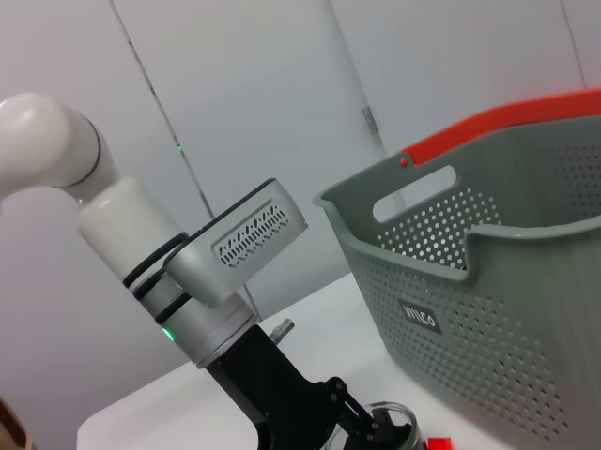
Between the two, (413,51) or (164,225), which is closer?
(164,225)

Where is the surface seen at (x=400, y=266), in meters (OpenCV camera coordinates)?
(0.073, 0.029, 0.440)

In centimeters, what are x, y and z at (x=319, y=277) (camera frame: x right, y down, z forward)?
(2.3, 8.0, 93.5)

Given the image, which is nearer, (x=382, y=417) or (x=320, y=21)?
(x=382, y=417)

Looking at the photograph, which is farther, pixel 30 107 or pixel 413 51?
pixel 413 51

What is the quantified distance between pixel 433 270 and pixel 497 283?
0.056m

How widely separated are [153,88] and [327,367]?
1.497ft

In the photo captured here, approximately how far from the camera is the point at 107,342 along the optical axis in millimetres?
868

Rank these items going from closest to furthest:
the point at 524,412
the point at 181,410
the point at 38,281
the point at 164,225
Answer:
the point at 524,412, the point at 164,225, the point at 181,410, the point at 38,281

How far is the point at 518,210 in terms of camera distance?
2.177 ft

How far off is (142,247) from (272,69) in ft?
1.626

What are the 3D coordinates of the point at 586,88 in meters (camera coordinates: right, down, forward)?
(0.269, -0.135, 0.550)

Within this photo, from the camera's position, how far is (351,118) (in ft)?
2.925

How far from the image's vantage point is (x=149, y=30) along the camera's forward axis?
2.588ft

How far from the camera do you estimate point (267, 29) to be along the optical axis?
82.9cm

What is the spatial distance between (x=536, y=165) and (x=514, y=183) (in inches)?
1.40

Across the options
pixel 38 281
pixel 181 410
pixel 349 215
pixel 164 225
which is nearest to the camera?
pixel 164 225

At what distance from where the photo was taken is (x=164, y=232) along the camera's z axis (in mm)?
435

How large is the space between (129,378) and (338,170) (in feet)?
1.513

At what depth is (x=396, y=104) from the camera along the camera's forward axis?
0.830 m

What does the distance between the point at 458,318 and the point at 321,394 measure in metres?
0.116

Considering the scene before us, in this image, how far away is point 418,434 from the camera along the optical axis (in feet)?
1.392

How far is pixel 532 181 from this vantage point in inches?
25.12
